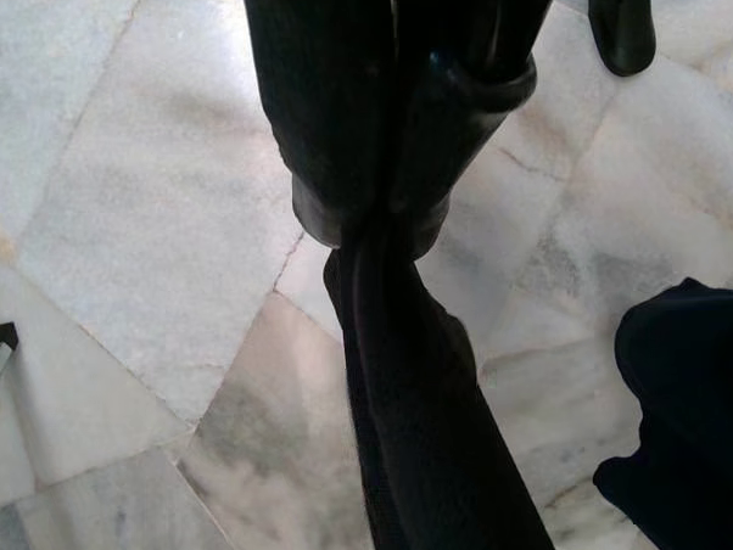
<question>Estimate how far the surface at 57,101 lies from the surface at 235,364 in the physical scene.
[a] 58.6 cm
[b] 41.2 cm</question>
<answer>b</answer>
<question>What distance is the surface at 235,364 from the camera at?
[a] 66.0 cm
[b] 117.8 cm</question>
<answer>a</answer>
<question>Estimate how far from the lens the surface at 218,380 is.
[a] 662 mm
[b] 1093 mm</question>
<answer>a</answer>
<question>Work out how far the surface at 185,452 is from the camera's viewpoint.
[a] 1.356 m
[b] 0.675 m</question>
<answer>b</answer>
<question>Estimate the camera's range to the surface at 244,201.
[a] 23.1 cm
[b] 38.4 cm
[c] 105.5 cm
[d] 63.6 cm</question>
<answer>d</answer>
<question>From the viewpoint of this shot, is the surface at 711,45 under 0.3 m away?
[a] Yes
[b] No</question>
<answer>b</answer>
